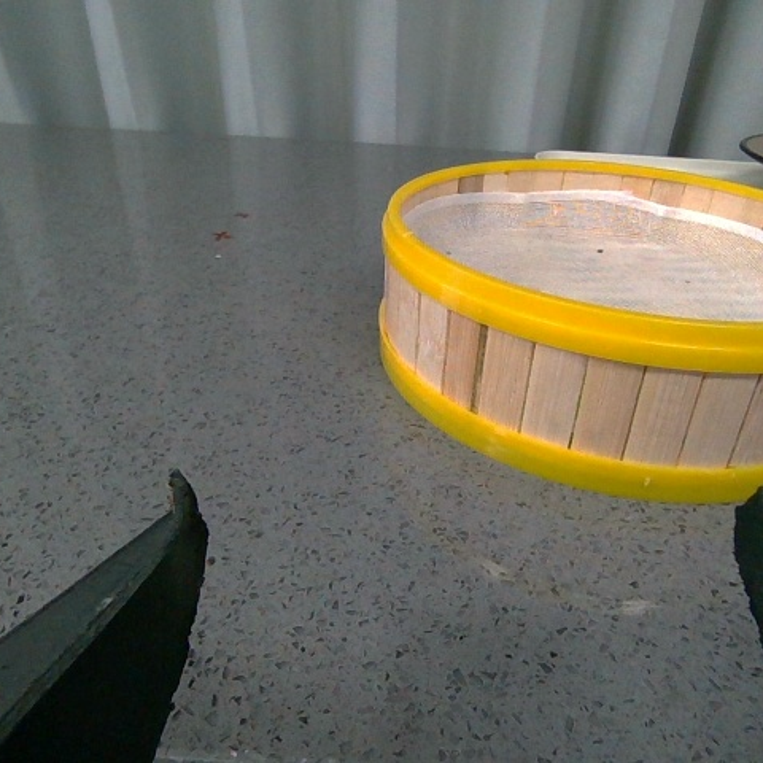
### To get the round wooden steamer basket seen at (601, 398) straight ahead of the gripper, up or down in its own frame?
The gripper should go down.

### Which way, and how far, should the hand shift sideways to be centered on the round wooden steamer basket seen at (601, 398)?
About 54 millimetres right.

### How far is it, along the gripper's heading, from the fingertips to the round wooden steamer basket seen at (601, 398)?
About 99 millimetres, forward only.

